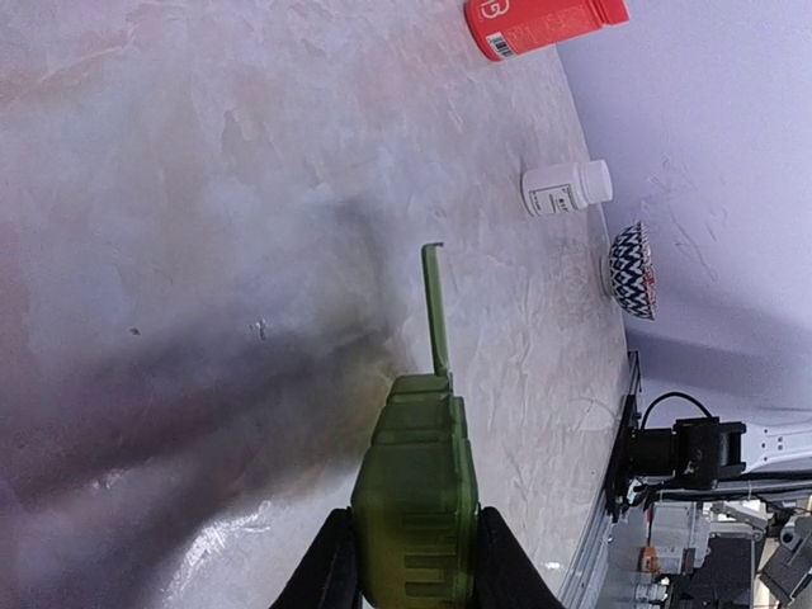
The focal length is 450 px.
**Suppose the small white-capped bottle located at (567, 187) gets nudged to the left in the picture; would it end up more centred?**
Yes

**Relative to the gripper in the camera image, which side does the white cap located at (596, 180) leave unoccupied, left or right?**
Left

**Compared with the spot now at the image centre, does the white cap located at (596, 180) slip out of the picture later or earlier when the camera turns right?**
Later

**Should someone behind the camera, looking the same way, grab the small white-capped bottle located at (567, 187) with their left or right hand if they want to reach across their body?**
Left

